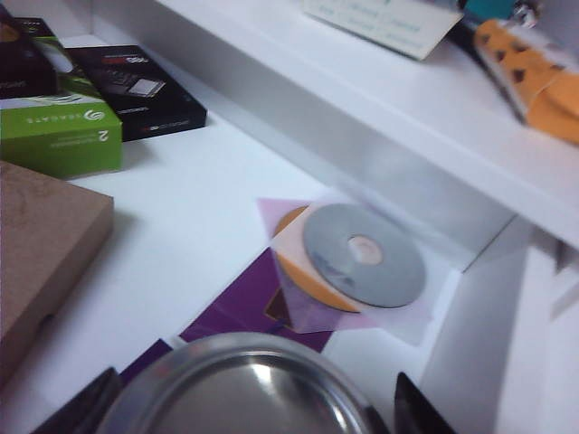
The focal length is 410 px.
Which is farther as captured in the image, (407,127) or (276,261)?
(276,261)

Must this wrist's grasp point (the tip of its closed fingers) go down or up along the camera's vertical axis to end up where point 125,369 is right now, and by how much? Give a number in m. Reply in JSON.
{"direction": "down", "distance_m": 0.045}

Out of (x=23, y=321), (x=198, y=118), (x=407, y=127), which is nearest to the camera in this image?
(x=23, y=321)

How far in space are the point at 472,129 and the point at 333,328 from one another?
0.170 meters

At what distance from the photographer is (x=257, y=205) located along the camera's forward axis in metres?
0.382

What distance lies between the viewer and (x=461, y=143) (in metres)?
0.247

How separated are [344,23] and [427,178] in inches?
6.08

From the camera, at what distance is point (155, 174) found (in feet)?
1.215

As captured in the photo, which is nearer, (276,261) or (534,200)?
(534,200)

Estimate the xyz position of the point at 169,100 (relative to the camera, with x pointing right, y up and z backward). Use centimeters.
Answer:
(-12.9, 11.9, -42.7)

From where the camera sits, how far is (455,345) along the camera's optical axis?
10.96 inches

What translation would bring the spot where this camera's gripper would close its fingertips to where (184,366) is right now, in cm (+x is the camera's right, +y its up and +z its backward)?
(-1.4, 0.6, 1.0)

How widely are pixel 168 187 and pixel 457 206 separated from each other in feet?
0.859

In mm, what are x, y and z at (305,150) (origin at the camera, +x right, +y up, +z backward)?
(11, 69, -435)

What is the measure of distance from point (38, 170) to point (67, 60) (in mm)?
122

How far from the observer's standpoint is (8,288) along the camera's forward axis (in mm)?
222

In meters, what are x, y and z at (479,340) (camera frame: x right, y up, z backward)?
(0.109, -0.073, -0.242)

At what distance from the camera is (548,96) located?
28.0 centimetres

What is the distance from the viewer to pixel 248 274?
1.050 feet

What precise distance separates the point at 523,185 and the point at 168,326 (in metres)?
0.234

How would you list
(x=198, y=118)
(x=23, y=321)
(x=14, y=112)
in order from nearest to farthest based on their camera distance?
1. (x=23, y=321)
2. (x=14, y=112)
3. (x=198, y=118)

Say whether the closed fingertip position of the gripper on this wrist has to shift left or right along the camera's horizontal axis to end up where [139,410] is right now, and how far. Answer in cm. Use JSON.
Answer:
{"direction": "left", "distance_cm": 2.1}

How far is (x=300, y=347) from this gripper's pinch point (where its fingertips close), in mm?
12

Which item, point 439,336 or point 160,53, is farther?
point 160,53

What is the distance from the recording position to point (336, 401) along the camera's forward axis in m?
0.091

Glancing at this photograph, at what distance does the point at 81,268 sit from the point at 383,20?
0.283 metres

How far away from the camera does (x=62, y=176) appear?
0.327 metres
